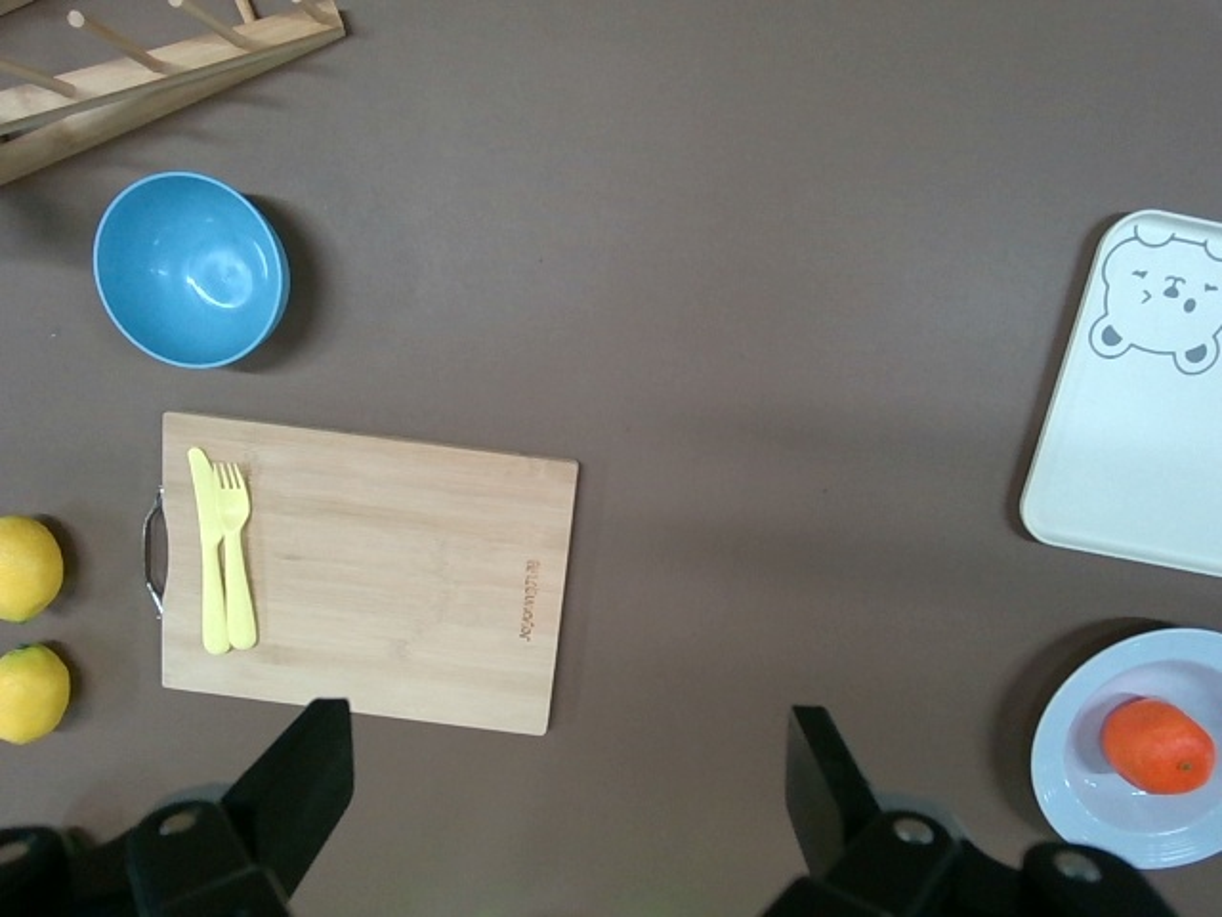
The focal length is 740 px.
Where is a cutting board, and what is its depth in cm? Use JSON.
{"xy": [384, 575], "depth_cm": 60.3}
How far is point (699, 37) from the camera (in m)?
0.54
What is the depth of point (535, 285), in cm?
57.1
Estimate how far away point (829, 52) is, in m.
0.54
